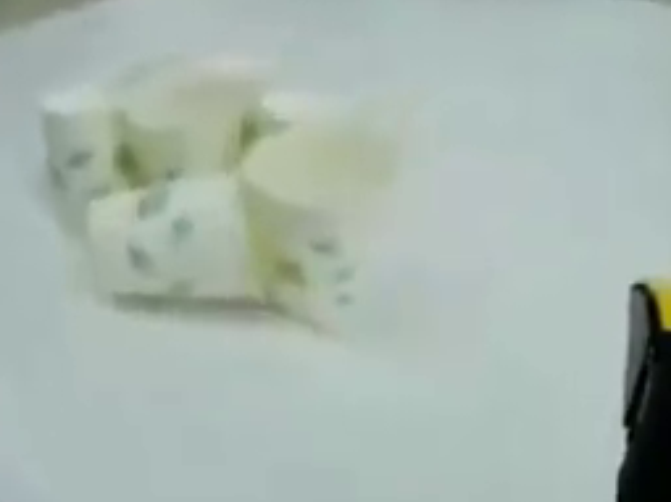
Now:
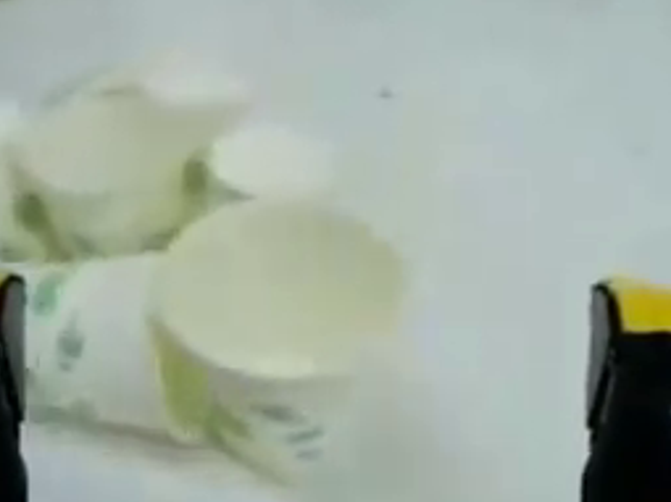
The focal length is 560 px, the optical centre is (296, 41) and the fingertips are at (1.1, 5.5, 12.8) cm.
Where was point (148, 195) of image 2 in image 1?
[219, 137]
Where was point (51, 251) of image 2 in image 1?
[138, 189]
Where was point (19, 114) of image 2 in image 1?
[104, 91]
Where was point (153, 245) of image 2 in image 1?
[227, 169]
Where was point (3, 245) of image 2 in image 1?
[103, 185]
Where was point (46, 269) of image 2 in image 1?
[150, 189]
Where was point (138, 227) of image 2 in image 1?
[211, 162]
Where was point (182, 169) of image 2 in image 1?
[239, 126]
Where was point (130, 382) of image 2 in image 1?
[223, 259]
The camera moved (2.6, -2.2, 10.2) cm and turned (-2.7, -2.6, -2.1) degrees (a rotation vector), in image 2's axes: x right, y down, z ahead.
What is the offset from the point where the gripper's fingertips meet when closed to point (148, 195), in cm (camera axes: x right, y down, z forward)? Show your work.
Match in image 1: (219, 137)
Lens distortion: too large to triangulate
Estimated depth ≈ 19.5 cm
Right of the camera ≈ -5.4 cm
Down from the camera ≈ 5.7 cm
From the fingertips = (right, down, depth) - fingertips = (-5.4, 5.7, 19.5) - (1.1, 5.5, 12.8) = (-6.5, 0.2, 6.7) cm
Between the fingers? no
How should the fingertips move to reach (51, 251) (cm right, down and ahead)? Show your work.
Match in image 1: (138, 189)
Lens distortion: too large to triangulate
Estimated depth ≈ 21.1 cm
Right of the camera ≈ -10.5 cm
Down from the camera ≈ 9.0 cm
From the fingertips = (right, down, depth) - fingertips = (-10.5, 9.0, 21.1) - (1.1, 5.5, 12.8) = (-11.6, 3.5, 8.3) cm
Between the fingers? no
